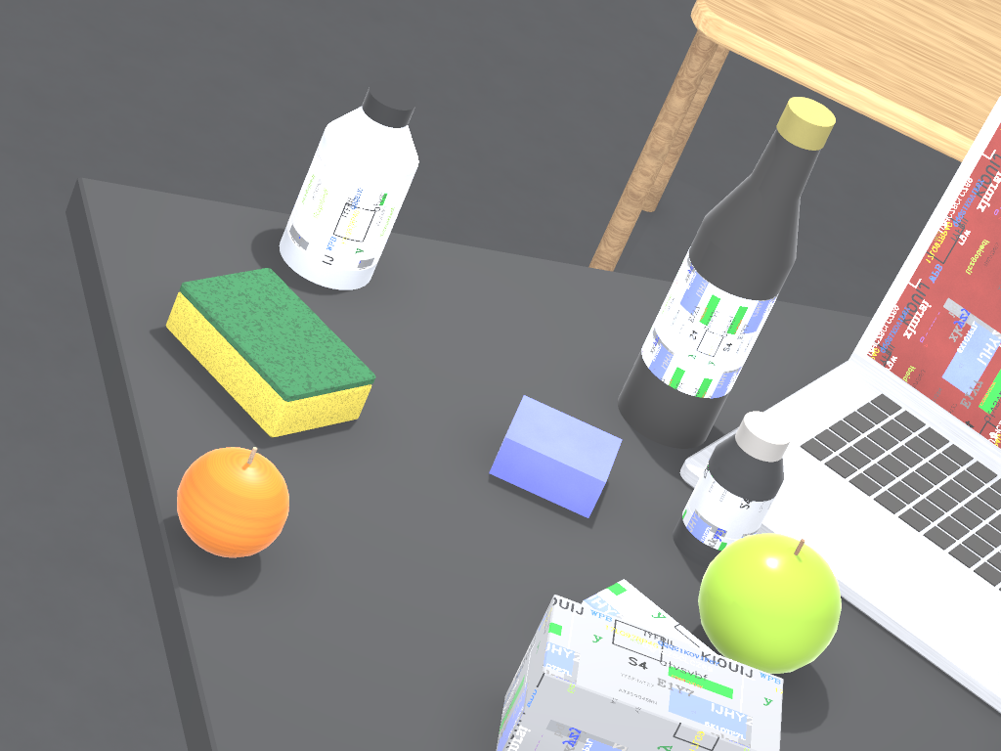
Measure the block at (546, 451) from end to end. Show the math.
True size ~ 6.3 cm
Opposite edges: (507, 434), (606, 479)
Size in pixels = sqrt((606 - 507)**2 + (479 - 434)**2) = 109 px
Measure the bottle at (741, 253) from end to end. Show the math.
True size ~ 23.5 cm
Opposite edges: (650, 438), (817, 103)
Size in pixels = sqrt((817 - 650)**2 + (438 - 103)**2) = 374 px
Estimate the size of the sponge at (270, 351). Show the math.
True size ~ 11.6 cm
Opposite edges: (201, 279), (338, 422)
Size in pixels = sqrt((338 - 201)**2 + (422 - 279)**2) = 198 px
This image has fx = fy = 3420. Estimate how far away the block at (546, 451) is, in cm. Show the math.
Depth = focal length * true size / size in pixels = 3420 * 6.3 / 109 = 197.7 cm
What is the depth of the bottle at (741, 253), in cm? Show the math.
Depth = focal length * true size / size in pixels = 3420 * 23.5 / 374 = 214.9 cm
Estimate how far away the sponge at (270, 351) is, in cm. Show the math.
Depth = focal length * true size / size in pixels = 3420 * 11.6 / 198 = 200.4 cm
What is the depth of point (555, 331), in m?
2.142
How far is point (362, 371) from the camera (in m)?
1.966
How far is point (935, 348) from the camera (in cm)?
219.4
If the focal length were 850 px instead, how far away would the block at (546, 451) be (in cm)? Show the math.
Depth = focal length * true size / size in pixels = 850 * 6.3 / 109 = 49.1 cm
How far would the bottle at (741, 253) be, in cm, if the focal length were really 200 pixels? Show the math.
Depth = focal length * true size / size in pixels = 200 * 23.5 / 374 = 12.6 cm
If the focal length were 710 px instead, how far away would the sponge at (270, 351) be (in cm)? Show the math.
Depth = focal length * true size / size in pixels = 710 * 11.6 / 198 = 41.6 cm
